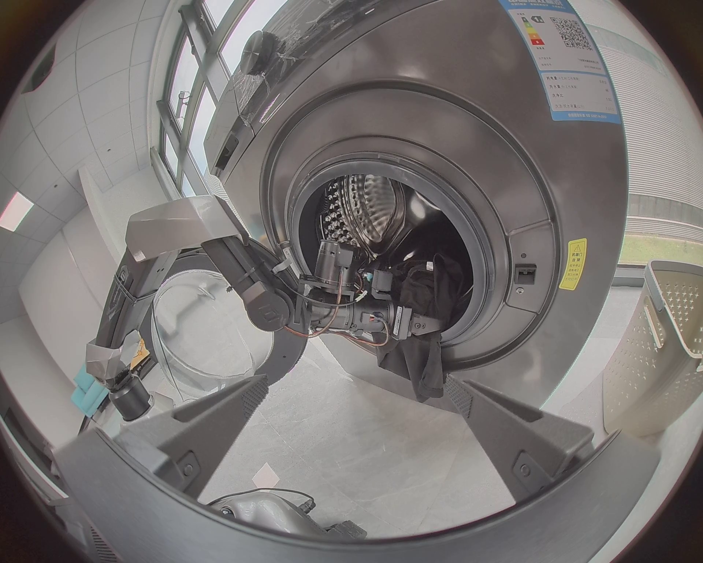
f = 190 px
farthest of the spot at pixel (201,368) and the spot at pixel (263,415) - The spot at pixel (263,415).
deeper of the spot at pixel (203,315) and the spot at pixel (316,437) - The spot at pixel (316,437).
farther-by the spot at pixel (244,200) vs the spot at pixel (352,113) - 18.4 cm.
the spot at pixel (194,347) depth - 35.4 cm.
